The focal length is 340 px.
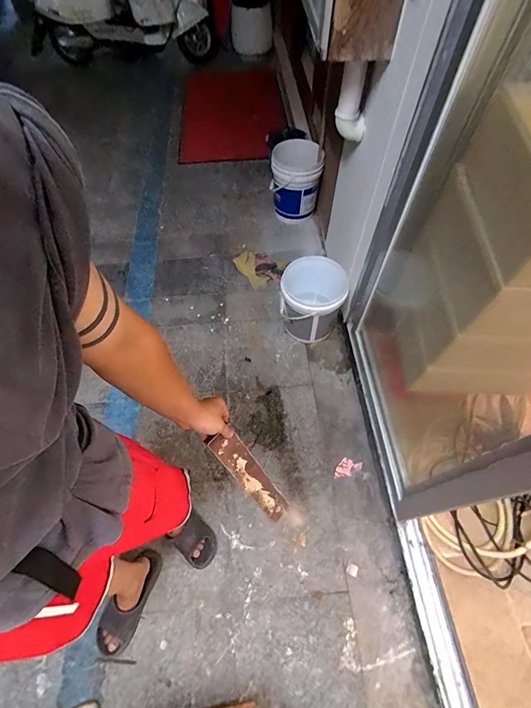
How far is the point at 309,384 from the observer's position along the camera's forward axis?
1.61m

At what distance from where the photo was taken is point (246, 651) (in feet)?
3.60

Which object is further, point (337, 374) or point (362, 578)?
point (337, 374)

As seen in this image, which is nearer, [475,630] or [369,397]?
[475,630]

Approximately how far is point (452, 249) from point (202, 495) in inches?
50.35

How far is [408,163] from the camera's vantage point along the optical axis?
1.15m

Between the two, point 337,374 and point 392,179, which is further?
point 337,374

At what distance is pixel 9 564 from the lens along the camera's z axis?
1.165 feet

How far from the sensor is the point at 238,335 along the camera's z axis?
176.0 centimetres

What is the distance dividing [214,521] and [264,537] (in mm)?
199

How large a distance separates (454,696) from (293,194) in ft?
7.47

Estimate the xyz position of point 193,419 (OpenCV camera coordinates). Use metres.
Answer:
(-0.137, 0.125, 0.637)

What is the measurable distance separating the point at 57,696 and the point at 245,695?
58.5 centimetres

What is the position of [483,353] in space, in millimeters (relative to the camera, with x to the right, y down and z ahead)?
(599, -2, 924)

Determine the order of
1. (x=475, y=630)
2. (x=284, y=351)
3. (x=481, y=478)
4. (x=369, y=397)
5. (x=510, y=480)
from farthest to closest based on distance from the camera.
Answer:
(x=284, y=351)
(x=369, y=397)
(x=475, y=630)
(x=481, y=478)
(x=510, y=480)

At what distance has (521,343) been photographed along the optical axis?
85.9cm

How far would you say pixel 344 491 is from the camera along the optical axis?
4.390 feet

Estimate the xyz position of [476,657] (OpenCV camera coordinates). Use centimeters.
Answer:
(62.0, 89.3, 99.0)

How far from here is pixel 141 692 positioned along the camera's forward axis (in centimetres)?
105.1

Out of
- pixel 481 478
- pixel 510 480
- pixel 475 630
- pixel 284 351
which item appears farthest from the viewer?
pixel 284 351

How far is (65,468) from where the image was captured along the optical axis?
0.38 metres

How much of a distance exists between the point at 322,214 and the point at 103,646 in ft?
7.60

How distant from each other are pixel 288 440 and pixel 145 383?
1038 millimetres
